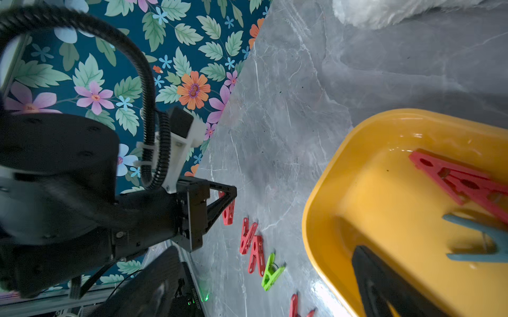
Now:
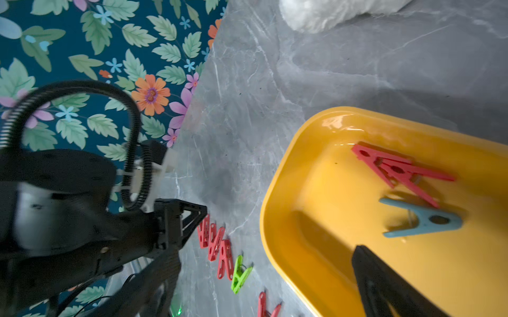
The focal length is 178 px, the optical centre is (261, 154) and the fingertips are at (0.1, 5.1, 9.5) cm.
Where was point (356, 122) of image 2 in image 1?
[419, 127]
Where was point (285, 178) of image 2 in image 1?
[331, 180]
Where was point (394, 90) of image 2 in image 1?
[467, 94]
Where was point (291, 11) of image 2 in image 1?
[356, 4]
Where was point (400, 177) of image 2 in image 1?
[473, 193]
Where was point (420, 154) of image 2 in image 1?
[501, 169]
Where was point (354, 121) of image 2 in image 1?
[417, 125]
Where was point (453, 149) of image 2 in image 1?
out of view
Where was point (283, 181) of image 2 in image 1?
[328, 183]
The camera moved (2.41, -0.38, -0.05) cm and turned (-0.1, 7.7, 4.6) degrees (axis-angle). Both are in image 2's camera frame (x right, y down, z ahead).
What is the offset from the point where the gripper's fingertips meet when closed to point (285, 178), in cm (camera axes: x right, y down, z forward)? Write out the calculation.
In image 1: (331, 180)
Lens distortion: small
Without the rotation = (331, 180) rotated by (0.1, -7.7, -4.6) degrees = (306, 174)
Shift in x = 306 − 285 = 21 px
Pixels from centre = 306 − 261 = 45 px
Depth = (focal length × move right − pixels from centre × move ahead) ÷ shift = (178 × 2.41 − 45 × (-0.05)) ÷ 21 = (428.98 − (-2.25)) ÷ 21 = 431.23 ÷ 21 = 20.5 cm
Right of the camera ≈ 2.8 cm
Down from the camera ≈ 2.6 cm
From the fingertips = (right, down, depth) − fingertips = (2.8, 2.6, 20.5) − (0.1, 5.1, 9.5) = (2.7, -2.5, 11.0) cm
Between the fingers? no
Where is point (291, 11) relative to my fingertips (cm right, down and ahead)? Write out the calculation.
In image 1: (356, 4)
Lens distortion: small
Without the rotation = (356, 4) rotated by (0.1, -7.7, -4.6) degrees = (316, 6)
Shift in x = 316 − 291 = 25 px
Pixels from centre = 316 − 261 = 55 px
Depth = (focal length × move right − pixels from centre × move ahead) ÷ shift = (178 × 2.41 − 55 × (-0.05)) ÷ 25 = (428.98 − (-2.75)) ÷ 25 = 431.73 ÷ 25 = 17.3 cm
Right of the camera ≈ 2.9 cm
Down from the camera ≈ -13.0 cm
From the fingertips = (right, down, depth) − fingertips = (2.9, -13.0, 17.3) − (0.1, 5.1, 9.5) = (2.8, -18.1, 7.8) cm
Between the fingers? no
